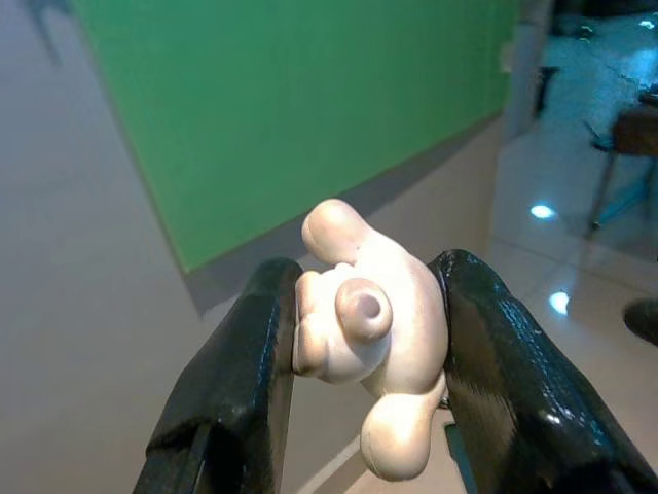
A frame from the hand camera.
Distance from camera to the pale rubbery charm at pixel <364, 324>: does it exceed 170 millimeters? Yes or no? no
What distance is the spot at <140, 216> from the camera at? 362 millimeters
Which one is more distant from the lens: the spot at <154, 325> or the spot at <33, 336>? the spot at <154, 325>
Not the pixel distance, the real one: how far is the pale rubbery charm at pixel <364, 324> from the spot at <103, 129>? 318 millimeters
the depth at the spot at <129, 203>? 352 millimeters
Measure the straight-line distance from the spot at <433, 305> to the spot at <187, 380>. 48 millimeters
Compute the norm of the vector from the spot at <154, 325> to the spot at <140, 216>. 118 millimeters
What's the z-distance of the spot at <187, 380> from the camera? 64 millimeters
